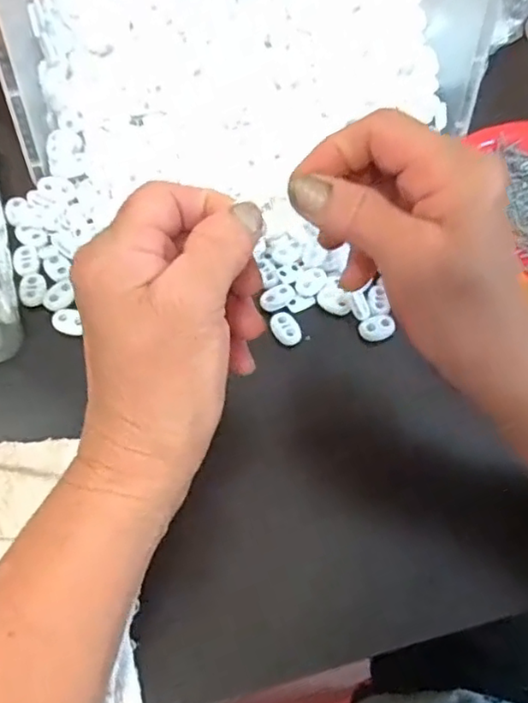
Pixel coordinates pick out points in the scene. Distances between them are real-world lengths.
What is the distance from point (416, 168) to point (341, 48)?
24.0 centimetres

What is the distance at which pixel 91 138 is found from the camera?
407 mm

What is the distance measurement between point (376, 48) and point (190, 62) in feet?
0.436

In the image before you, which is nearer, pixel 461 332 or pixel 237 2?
pixel 461 332

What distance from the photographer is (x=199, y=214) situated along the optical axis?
26.0 centimetres

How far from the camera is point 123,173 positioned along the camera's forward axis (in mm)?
404

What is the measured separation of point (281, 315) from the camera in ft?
1.227

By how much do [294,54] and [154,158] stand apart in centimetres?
12.2

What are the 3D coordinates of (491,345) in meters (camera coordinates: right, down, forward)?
(0.090, -0.002, 0.240)

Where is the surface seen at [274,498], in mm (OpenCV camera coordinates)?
(7, 105, 436)

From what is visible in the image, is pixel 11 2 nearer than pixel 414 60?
Yes

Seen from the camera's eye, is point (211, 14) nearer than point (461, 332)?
No

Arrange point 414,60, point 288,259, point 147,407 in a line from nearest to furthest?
point 147,407
point 288,259
point 414,60

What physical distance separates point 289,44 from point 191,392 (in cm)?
30.3

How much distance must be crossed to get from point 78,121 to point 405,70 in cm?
23.3

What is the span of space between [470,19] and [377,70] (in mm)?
67

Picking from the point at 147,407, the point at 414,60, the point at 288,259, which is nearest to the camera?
the point at 147,407

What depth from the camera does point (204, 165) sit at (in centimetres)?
40.4

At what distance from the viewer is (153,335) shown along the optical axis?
21.7 centimetres

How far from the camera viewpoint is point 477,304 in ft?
0.772

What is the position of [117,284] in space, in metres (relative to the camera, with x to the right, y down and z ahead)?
(-0.052, -0.024, 0.218)

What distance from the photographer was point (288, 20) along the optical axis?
424 mm

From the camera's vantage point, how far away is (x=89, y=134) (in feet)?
1.337
